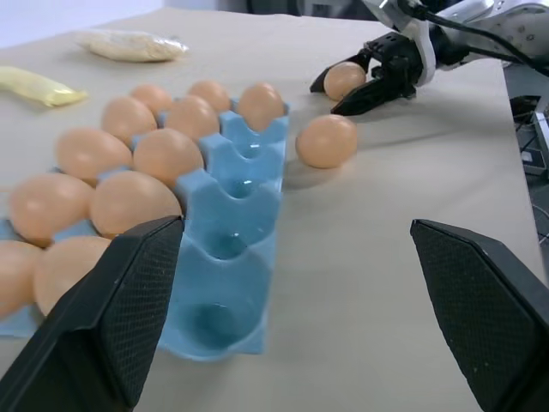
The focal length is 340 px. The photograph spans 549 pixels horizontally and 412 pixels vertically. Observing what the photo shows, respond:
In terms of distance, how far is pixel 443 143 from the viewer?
31.0cm

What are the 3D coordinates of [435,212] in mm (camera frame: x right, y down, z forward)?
(110, 4, 230)

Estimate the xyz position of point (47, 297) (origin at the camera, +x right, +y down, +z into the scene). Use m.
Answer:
(-0.090, 0.036, 0.132)

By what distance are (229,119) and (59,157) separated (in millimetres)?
122

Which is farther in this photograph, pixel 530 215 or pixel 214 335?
pixel 530 215

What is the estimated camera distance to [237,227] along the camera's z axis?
200 millimetres

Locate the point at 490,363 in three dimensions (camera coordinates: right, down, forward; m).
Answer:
(0.043, 0.031, 0.067)

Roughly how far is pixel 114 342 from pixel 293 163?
0.235 meters

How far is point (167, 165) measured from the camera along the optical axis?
0.662 feet

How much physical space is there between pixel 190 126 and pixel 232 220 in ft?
0.313

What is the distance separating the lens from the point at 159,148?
0.669ft

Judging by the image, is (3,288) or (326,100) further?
(326,100)

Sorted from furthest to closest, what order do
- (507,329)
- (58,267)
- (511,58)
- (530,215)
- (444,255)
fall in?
1. (511,58)
2. (530,215)
3. (58,267)
4. (444,255)
5. (507,329)

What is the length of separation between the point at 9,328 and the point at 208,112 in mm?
183

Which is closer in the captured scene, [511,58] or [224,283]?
[224,283]

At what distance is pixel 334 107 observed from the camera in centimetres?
35.7

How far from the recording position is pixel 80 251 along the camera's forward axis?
137 mm

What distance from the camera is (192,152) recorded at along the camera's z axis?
21.2 cm

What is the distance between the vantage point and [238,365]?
0.146 metres

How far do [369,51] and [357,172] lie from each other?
7.26 inches

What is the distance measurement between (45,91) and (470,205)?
432 mm

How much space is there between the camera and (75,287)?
0.210 feet

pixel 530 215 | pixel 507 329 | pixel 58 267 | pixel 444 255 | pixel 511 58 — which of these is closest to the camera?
pixel 507 329
